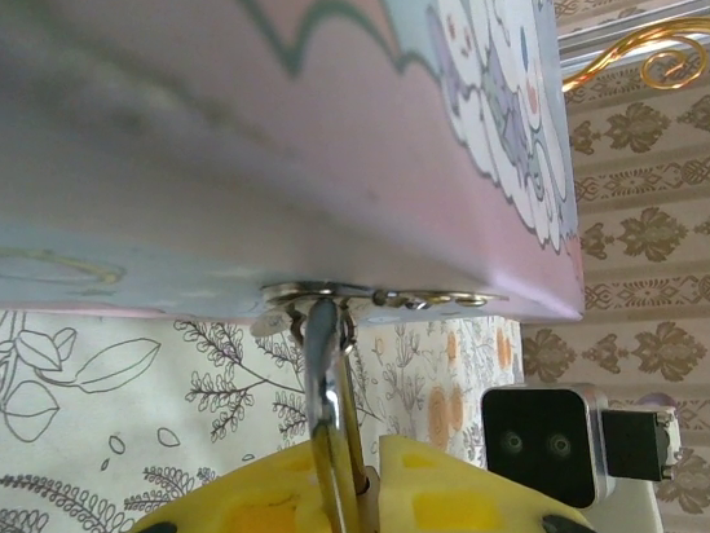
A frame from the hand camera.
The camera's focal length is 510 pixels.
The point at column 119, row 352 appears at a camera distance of 99 mm.
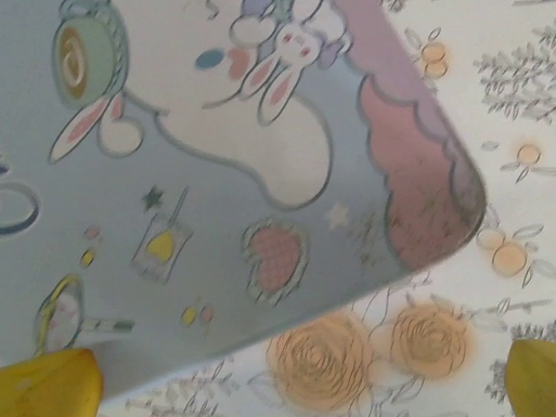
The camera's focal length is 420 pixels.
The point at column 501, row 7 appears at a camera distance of 179 mm.
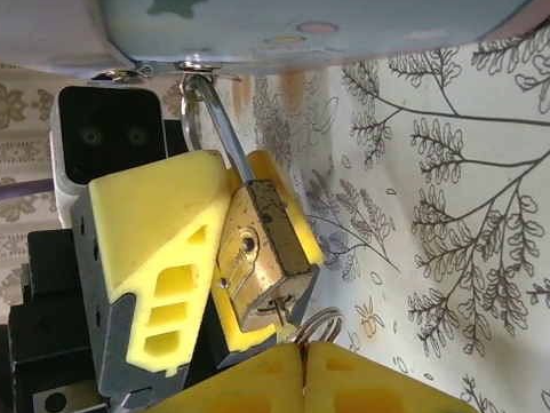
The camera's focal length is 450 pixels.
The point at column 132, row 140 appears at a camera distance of 190 mm.
